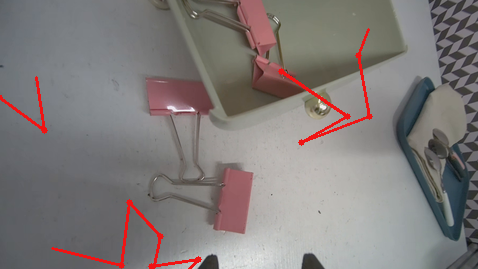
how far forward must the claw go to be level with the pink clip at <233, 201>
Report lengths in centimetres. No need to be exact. about 7 cm
